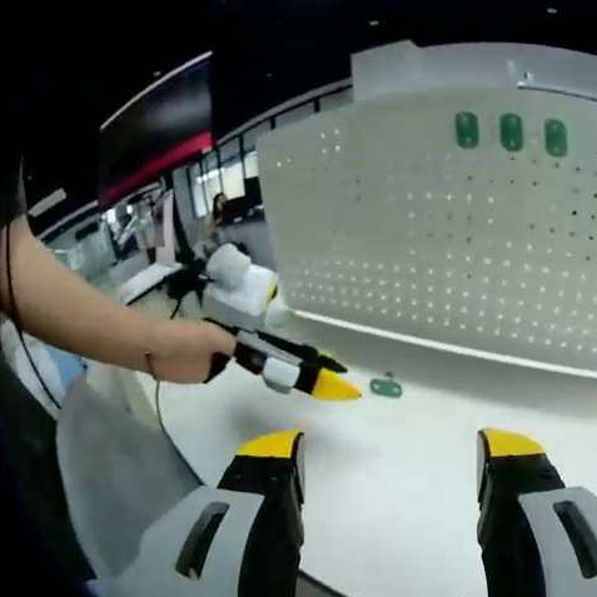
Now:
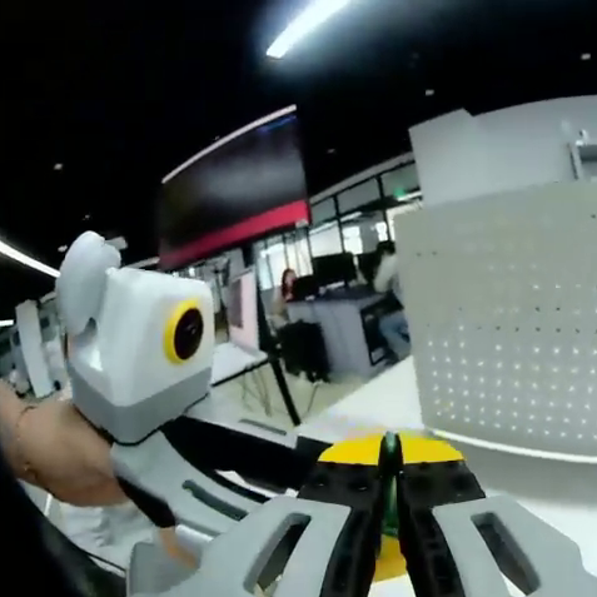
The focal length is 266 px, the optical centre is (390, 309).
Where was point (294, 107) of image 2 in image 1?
[211, 52]
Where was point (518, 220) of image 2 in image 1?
[331, 132]
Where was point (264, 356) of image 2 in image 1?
[180, 266]
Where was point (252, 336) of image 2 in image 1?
[171, 251]
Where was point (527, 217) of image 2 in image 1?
[337, 129]
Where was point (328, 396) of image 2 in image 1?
hidden
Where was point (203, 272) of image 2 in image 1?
[140, 206]
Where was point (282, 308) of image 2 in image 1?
[212, 231]
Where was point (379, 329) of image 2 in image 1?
hidden
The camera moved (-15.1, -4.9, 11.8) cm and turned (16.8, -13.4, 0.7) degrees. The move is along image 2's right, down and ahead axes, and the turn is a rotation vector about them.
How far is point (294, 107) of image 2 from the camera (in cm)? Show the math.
Same point in image 1: (211, 52)
Lens distortion: too large to triangulate
Depth: about 50.5 cm
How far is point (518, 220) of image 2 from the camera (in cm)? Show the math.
Same point in image 1: (331, 132)
Lens distortion: too large to triangulate
Depth: about 26.5 cm
